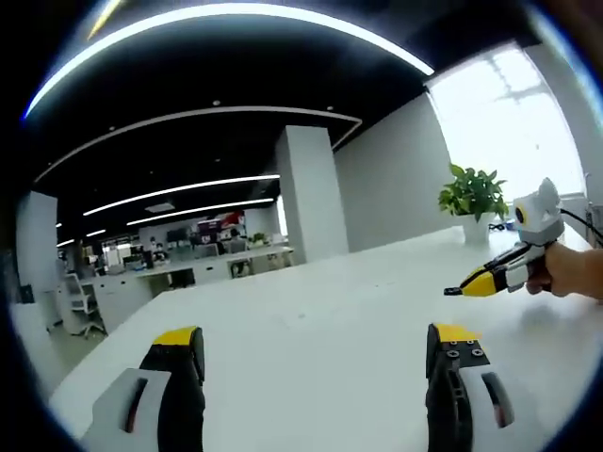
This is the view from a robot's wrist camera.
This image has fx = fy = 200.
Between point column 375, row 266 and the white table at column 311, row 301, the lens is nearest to the white table at column 311, row 301.
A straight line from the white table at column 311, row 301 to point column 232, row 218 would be 460.8 cm long.
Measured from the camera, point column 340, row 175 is 393.4 cm away.
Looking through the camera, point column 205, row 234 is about 426.6 cm away.
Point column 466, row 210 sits 62.9 cm from the camera.
